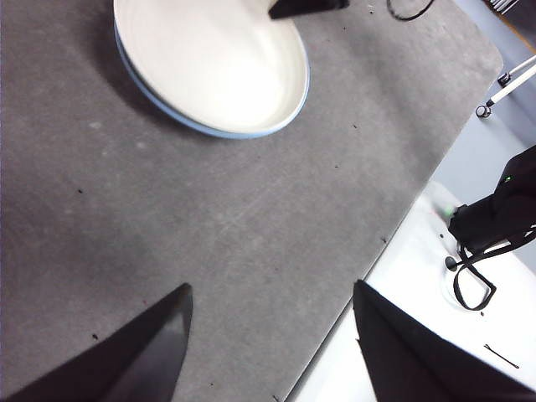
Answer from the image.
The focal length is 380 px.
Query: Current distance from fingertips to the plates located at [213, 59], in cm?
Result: 36.4
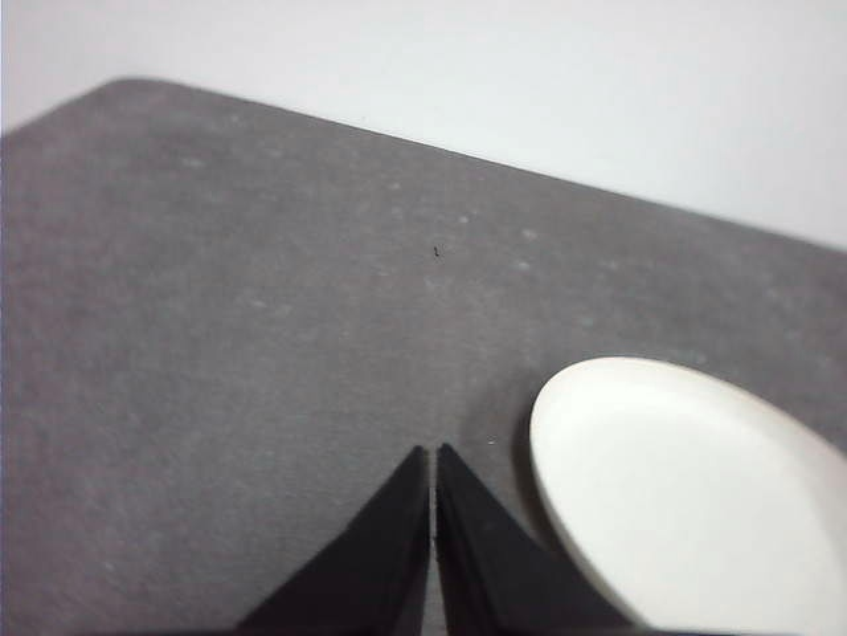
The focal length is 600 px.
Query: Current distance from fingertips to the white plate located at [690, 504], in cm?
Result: 24.0
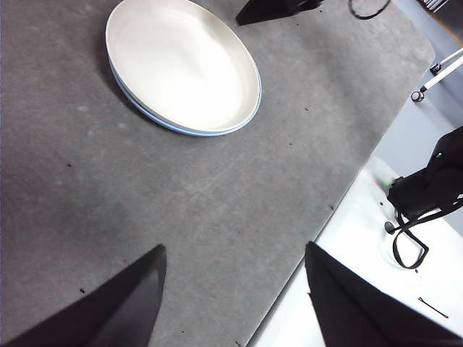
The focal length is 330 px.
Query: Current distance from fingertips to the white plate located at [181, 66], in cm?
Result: 37.0
